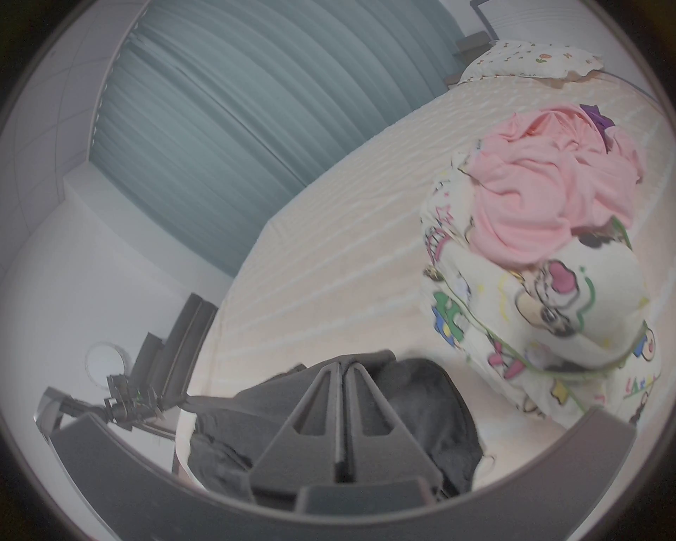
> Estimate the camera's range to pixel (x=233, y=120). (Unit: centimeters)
100.6cm
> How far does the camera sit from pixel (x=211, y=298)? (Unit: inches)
77.7in
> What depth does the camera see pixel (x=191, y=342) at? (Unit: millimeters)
1499mm
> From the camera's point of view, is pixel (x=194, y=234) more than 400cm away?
no
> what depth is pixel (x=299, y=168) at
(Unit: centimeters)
130.7cm
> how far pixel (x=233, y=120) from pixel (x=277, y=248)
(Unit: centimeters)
122.5cm
